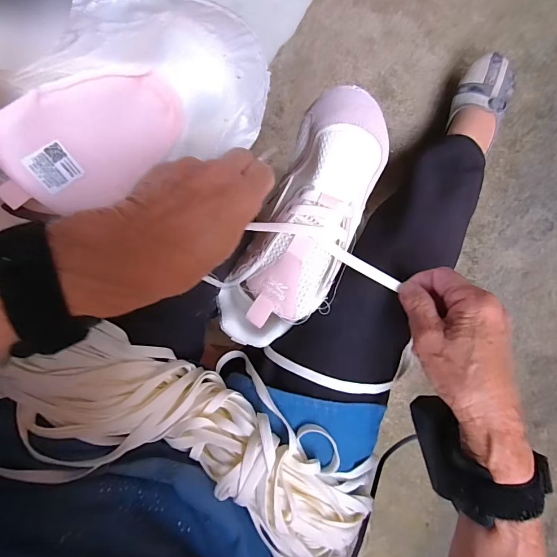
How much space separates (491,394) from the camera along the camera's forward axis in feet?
0.751

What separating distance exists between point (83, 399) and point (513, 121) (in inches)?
30.24

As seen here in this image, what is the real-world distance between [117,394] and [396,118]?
0.601 m

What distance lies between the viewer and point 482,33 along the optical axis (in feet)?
1.974

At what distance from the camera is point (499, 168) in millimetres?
651

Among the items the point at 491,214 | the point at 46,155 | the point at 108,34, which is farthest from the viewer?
the point at 491,214

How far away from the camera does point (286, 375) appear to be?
32.5cm

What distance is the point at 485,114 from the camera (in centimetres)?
53.9

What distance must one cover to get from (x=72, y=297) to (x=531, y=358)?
2.716 feet

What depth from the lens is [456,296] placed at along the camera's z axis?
257 millimetres

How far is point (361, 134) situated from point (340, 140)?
0.053 feet

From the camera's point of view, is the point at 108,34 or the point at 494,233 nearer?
the point at 108,34

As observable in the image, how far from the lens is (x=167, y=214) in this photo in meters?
0.197

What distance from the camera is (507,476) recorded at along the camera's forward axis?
8.58 inches

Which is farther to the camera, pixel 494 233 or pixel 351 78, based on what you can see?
pixel 494 233

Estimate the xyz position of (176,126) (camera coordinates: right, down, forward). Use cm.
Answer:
(-7.2, -11.1, 25.8)

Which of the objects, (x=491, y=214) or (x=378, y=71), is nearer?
(x=378, y=71)

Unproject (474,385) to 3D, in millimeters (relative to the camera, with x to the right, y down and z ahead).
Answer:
(123, 65, 231)

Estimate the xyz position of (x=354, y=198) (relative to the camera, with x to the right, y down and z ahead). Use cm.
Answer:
(6.0, -6.4, 28.2)

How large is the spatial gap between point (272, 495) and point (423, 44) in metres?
0.693

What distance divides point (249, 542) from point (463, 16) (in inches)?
31.40

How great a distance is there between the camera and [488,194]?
0.663 m

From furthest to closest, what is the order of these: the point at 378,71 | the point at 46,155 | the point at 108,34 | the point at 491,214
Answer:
1. the point at 491,214
2. the point at 378,71
3. the point at 46,155
4. the point at 108,34
